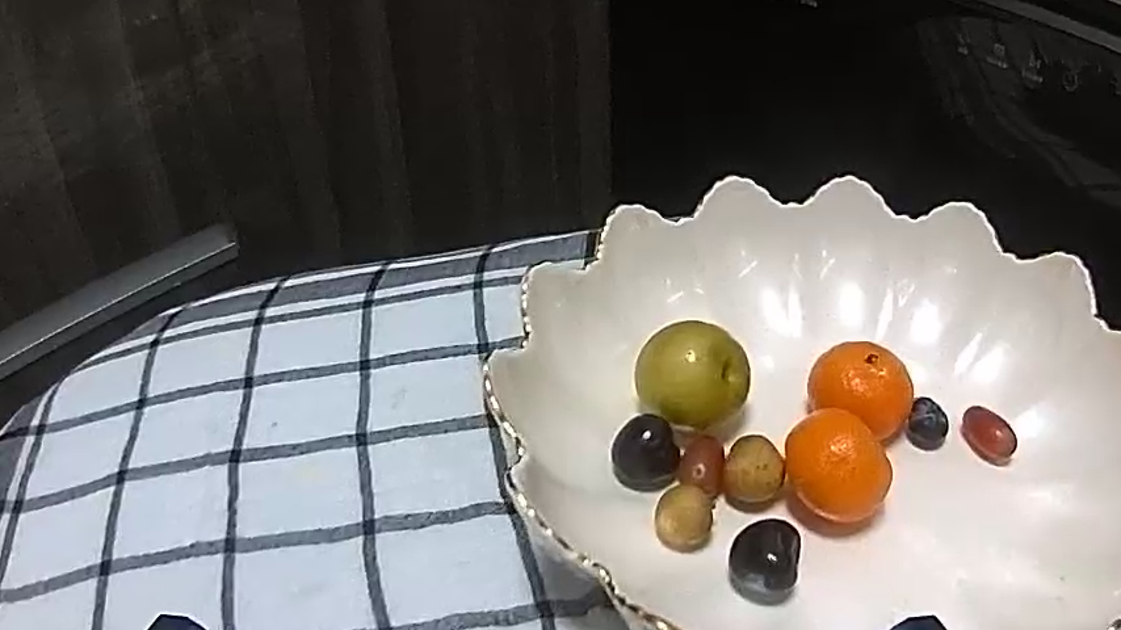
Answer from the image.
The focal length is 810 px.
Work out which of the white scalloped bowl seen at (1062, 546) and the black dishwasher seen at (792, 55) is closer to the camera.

the white scalloped bowl

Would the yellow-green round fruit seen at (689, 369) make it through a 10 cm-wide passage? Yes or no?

yes

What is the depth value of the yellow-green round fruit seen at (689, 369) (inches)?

12.7 in

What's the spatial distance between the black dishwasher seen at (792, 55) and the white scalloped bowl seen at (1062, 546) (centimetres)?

47.0 cm

